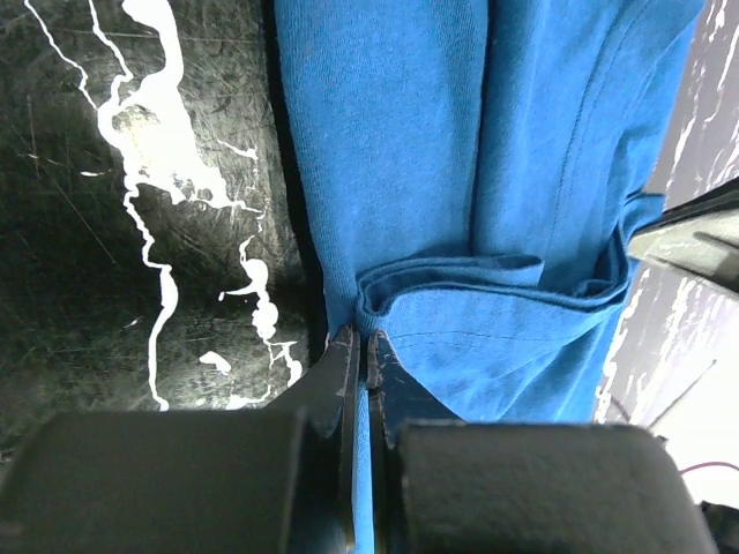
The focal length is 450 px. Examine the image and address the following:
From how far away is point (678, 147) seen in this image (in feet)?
0.957

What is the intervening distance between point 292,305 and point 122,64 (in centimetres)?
8.0

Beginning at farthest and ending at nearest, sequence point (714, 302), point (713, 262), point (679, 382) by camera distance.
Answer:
point (679, 382), point (714, 302), point (713, 262)

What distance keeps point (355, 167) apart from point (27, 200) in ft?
0.275

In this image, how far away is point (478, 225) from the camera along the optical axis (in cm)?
17.8

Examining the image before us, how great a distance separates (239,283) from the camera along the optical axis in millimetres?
132

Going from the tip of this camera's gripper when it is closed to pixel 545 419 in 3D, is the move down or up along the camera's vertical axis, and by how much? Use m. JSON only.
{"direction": "down", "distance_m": 0.059}

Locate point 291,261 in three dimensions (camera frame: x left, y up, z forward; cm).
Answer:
(2.5, 0.6, 14.0)

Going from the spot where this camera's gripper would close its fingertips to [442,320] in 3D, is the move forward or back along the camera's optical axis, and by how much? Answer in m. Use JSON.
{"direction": "forward", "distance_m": 0.025}

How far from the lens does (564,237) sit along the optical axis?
212 mm

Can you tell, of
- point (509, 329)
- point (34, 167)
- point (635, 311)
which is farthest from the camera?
point (635, 311)

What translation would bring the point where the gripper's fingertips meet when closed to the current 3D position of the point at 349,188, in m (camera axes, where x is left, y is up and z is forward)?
(0.005, 0.048, -0.009)

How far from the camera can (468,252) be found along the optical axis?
7.35 inches

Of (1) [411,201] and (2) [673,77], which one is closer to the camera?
(1) [411,201]

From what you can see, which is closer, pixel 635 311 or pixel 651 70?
pixel 651 70

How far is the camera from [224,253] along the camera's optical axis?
126 millimetres

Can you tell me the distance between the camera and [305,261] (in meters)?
0.143

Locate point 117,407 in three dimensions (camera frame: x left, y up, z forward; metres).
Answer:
(0.070, -0.035, 0.122)

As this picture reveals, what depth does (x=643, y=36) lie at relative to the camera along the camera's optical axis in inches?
7.51

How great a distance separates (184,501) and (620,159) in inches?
9.62

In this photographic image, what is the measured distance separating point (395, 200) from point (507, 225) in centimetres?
5.3

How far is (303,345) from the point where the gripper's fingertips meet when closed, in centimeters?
2.3

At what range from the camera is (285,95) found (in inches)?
4.65

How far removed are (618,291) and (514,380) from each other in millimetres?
65

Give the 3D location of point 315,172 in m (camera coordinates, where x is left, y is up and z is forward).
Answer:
(0.016, 0.031, 0.128)

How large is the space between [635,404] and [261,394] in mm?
460

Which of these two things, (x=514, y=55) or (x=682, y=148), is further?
(x=682, y=148)
